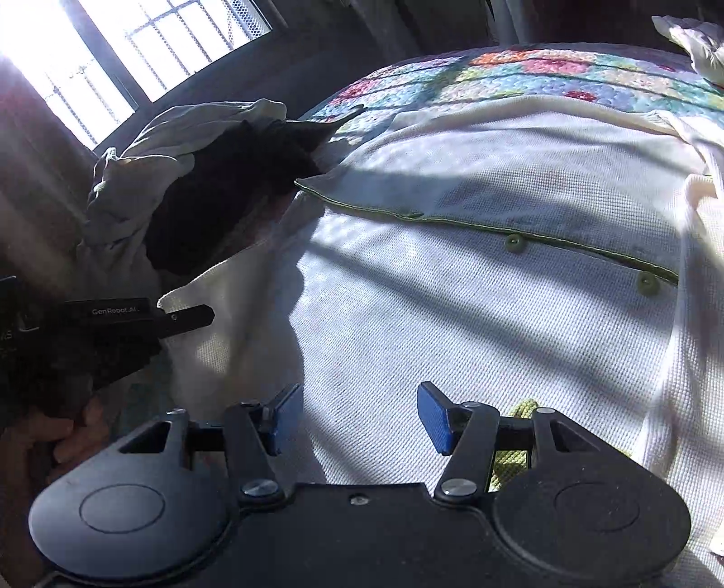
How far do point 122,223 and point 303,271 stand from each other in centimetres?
32.1

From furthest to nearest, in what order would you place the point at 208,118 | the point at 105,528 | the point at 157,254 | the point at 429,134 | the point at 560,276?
the point at 208,118 → the point at 157,254 → the point at 429,134 → the point at 560,276 → the point at 105,528

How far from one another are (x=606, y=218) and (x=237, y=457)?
0.913 ft

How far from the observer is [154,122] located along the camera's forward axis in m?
0.46

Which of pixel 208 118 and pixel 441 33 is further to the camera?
pixel 441 33

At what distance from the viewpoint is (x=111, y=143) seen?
2.677 ft

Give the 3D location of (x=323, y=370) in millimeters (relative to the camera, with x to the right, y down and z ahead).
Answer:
(-27, 43, 259)

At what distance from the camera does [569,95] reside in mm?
338

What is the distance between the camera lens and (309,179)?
0.42m

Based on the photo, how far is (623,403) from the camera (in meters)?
0.14

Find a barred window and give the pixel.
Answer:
[136,45]

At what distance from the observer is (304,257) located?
1.196 ft

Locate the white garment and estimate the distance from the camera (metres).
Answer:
(453, 317), 0.231 metres

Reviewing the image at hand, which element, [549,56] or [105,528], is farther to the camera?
[549,56]

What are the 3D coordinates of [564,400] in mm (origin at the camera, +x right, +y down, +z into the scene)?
(115, 48, 158)

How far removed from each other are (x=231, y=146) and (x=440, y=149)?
361 mm

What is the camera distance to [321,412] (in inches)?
9.34

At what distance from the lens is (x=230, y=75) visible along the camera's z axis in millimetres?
1004

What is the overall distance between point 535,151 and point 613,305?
19.1 cm
